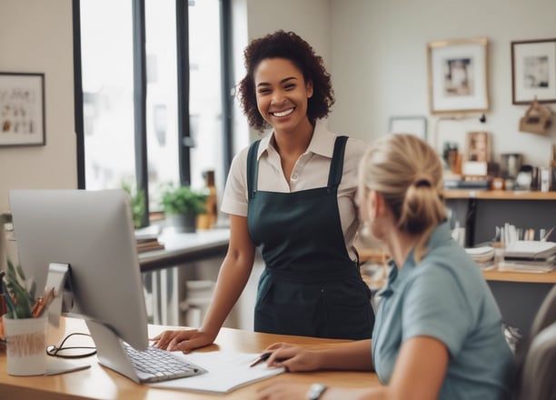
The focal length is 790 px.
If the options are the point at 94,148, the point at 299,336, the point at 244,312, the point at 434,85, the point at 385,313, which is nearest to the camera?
the point at 385,313

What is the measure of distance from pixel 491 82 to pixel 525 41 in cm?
36

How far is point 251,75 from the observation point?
2.45 m

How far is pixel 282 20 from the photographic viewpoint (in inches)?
210

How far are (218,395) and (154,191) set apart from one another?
3.01 m

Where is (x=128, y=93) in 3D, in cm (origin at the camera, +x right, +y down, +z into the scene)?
(-83, -59, 438)

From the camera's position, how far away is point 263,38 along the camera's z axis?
2.41 metres

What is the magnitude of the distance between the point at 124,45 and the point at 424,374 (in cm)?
345

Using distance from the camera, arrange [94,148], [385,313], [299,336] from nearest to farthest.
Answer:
[385,313], [299,336], [94,148]

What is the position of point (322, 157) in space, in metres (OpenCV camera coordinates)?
(0.13, -0.13, 2.36)

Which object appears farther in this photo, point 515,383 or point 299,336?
point 299,336

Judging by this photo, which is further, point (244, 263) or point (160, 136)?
point (160, 136)

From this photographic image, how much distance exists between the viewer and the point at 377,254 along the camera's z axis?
5375mm

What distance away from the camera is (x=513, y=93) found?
5.59m

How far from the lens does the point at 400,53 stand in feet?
19.5

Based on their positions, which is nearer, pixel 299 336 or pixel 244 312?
pixel 299 336

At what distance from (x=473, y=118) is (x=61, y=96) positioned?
10.6 ft

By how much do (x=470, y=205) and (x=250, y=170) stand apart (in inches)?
127

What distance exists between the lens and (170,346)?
2066mm

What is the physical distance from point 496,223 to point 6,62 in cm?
337

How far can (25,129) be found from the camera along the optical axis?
132 inches

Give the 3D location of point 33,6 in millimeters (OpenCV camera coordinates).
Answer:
(-1054, -831, 3395)

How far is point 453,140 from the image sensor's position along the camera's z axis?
5.79m
